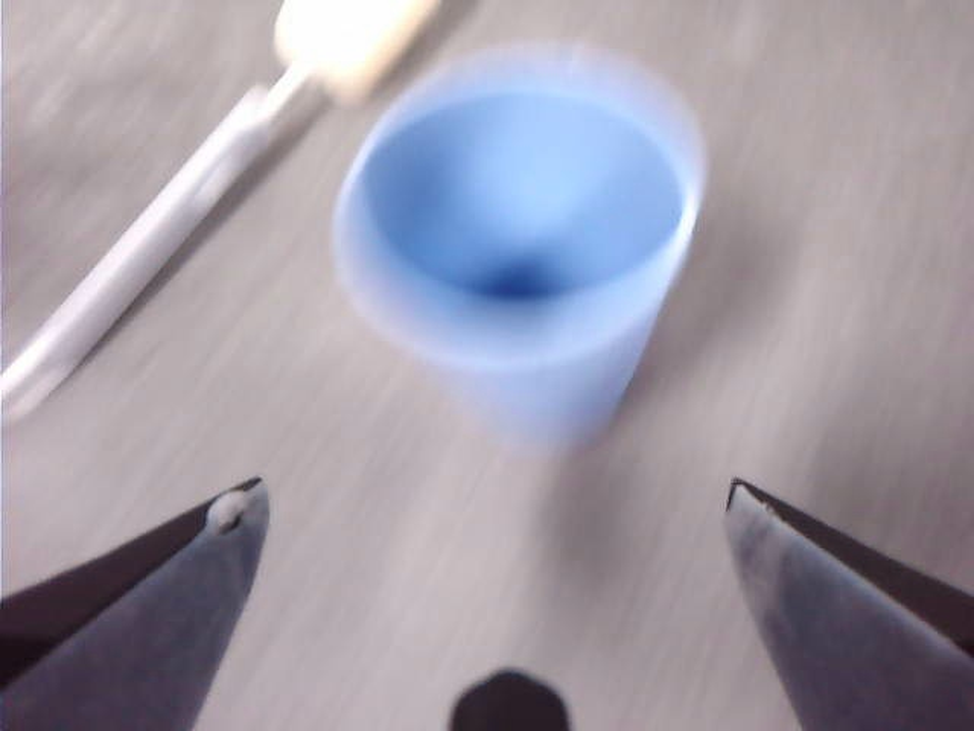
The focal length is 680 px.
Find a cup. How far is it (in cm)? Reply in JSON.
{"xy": [519, 201], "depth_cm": 21.1}
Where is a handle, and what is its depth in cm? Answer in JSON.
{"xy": [140, 252], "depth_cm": 29.1}
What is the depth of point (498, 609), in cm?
22.2
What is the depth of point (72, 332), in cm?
27.4
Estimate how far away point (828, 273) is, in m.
0.256
